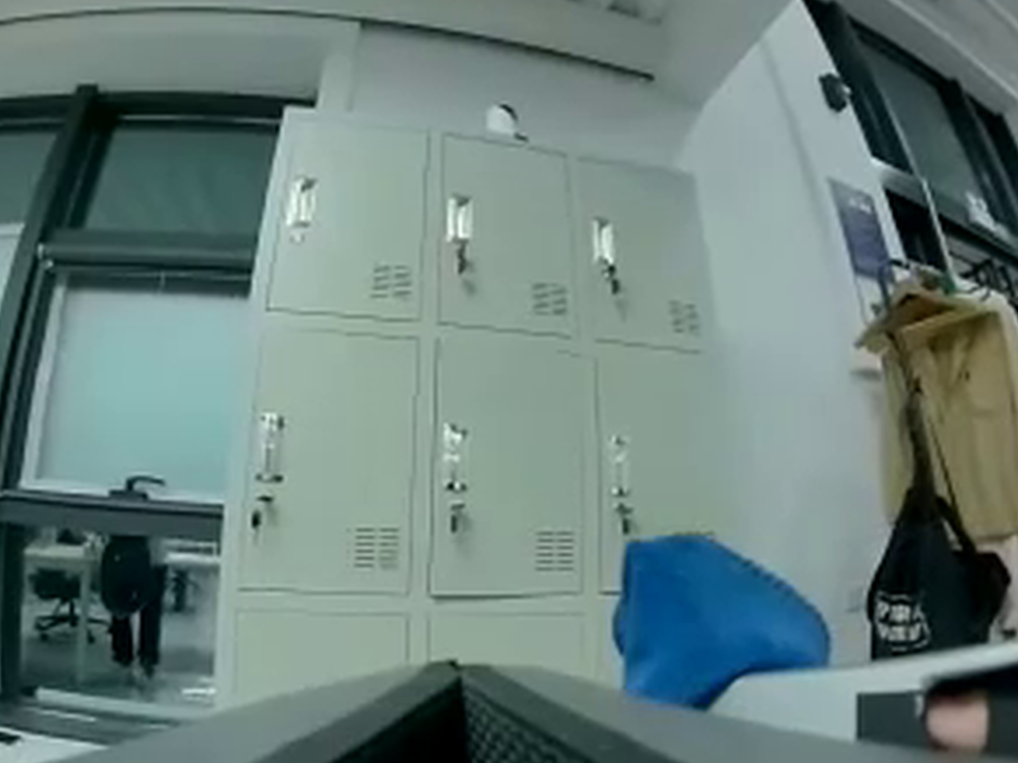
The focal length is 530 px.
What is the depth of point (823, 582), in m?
1.462
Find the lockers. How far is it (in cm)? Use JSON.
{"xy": [460, 411], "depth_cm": 87.9}
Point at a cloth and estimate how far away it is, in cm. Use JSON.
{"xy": [711, 621], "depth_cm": 13.5}
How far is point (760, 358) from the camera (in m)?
1.586
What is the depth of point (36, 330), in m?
1.458
